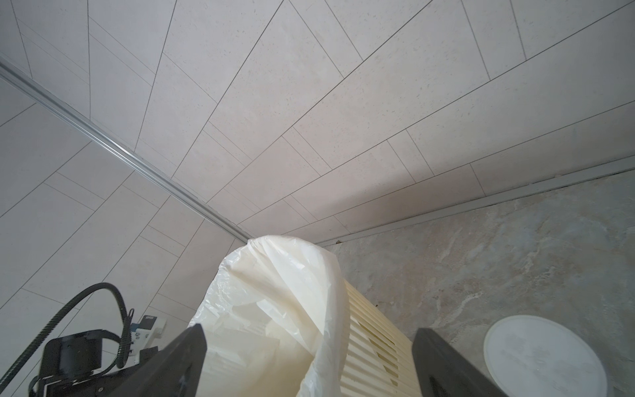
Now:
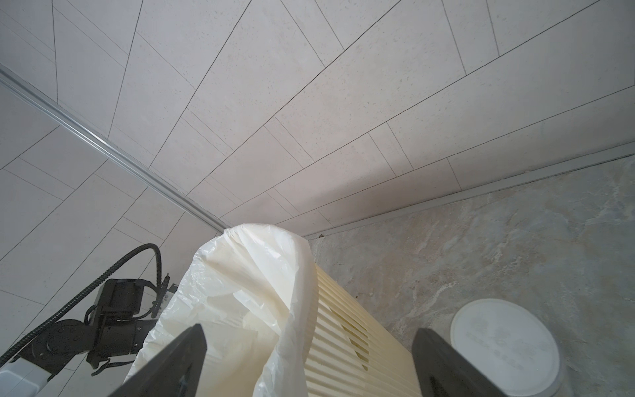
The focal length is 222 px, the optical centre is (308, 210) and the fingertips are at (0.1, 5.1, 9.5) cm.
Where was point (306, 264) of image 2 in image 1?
[337, 280]
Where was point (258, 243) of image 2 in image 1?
[282, 254]
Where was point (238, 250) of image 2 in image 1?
[261, 261]
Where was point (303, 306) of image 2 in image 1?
[337, 324]
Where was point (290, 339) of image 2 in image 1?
[327, 357]
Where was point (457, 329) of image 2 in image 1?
[491, 345]
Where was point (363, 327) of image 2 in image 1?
[392, 341]
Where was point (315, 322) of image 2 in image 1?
[348, 339]
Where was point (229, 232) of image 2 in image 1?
[253, 243]
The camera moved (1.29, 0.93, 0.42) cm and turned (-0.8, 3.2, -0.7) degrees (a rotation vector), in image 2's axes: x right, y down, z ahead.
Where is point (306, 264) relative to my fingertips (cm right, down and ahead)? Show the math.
Same point in image 1: (337, 280)
Lens distortion: small
Without the rotation = (337, 280) rotated by (0.8, -3.2, 0.7) degrees = (324, 276)
Shift in x = 324 - 306 = 18 px
Pixels from centre = 324 - 308 = 16 px
Depth = (focal length · move right - pixels from centre · move ahead) / shift = (222 · 1.29 - 16 · 0.42) / 18 = (286.38 - 6.72) / 18 = 279.66 / 18 = 15.5 cm
Right of the camera ≈ -0.1 cm
Down from the camera ≈ 3.5 cm
From the fingertips = (right, down, depth) - fingertips = (-0.1, 3.5, 15.5) - (0.1, 5.1, 9.5) = (-0.2, -1.6, 6.0) cm
Is that point where the fingertips would close? no
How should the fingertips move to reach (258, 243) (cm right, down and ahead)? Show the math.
Same point in image 1: (282, 254)
Lens distortion: small
Without the rotation = (282, 254) rotated by (0.8, -3.2, 0.7) degrees = (269, 251)
Shift in x = 269 - 258 = 11 px
Pixels from centre = 269 - 308 = -39 px
Depth = (focal length · move right - pixels from centre · move ahead) / shift = (222 · 1.29 - (-39) · 0.42) / 11 = (286.38 - (-16.38)) / 11 = 302.76 / 11 = 27.5 cm
Right of the camera ≈ -6.1 cm
Down from the camera ≈ 3.8 cm
From the fingertips = (right, down, depth) - fingertips = (-6.1, 3.8, 27.5) - (0.1, 5.1, 9.5) = (-6.2, -1.3, 18.0) cm
Is that point where the fingertips would close? no
